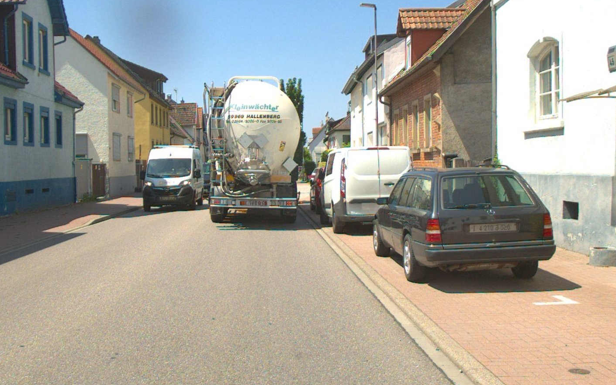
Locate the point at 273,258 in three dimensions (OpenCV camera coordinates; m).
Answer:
(-0.62, 1.11, 12.61)

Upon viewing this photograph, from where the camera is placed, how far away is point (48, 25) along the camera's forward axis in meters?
27.7

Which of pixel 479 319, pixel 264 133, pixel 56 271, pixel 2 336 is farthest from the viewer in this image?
pixel 264 133

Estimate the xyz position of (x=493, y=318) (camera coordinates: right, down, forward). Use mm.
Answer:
(1857, 1207, 7221)

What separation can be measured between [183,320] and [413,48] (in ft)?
66.9

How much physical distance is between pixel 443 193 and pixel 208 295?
125 inches

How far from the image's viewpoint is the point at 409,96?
1057 inches

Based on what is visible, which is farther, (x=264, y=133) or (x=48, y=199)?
(x=48, y=199)

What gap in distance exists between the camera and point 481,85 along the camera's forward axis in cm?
2126

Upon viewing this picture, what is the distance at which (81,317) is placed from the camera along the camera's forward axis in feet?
24.0

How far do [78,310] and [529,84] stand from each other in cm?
1007

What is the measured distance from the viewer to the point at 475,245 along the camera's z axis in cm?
873

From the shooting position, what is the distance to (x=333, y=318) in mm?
7474

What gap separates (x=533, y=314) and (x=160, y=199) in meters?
21.7

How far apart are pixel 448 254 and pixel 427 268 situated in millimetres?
779

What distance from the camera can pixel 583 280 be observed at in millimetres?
9364

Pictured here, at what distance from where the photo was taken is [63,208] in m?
27.2

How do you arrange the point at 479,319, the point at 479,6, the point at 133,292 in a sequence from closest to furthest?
the point at 479,319 < the point at 133,292 < the point at 479,6

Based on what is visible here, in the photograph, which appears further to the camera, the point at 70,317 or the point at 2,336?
the point at 70,317

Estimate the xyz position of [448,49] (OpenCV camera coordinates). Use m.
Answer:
(4.10, -4.00, 20.75)

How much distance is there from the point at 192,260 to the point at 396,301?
460 centimetres

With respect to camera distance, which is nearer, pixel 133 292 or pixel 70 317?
pixel 70 317

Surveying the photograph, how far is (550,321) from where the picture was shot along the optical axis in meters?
7.00
